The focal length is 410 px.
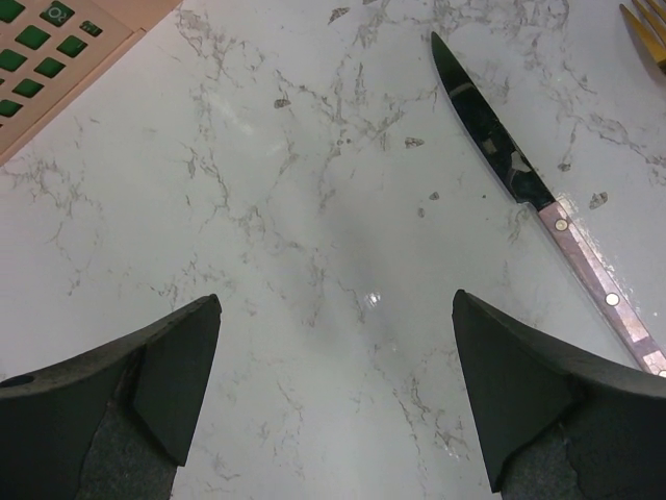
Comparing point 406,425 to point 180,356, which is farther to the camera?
point 406,425

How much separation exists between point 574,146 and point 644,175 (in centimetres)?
3.8

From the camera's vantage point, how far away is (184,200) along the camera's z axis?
0.268 meters

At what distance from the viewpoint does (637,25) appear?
0.685 feet

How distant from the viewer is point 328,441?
0.251 meters

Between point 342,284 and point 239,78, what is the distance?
0.146 m

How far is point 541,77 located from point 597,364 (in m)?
0.192

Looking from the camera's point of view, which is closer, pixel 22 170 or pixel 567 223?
pixel 567 223

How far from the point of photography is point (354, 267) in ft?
0.805

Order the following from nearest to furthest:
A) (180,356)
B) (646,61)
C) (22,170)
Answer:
(180,356)
(646,61)
(22,170)

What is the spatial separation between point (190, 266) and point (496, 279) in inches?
7.49

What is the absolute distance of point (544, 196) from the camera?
21.8 cm

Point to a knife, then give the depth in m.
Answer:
(520, 177), 0.221 m

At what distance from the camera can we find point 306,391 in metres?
0.253

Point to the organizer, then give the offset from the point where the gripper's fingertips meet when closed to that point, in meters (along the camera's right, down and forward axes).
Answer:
[62,52], offset (-0.170, -0.142, 0.102)

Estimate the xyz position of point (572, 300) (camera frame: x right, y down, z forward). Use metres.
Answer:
(0.128, 0.027, 0.221)

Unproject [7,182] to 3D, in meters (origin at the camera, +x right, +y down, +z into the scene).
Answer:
(-0.244, -0.051, 0.298)

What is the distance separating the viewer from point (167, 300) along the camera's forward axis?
0.272 m

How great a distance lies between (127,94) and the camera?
27.6 cm
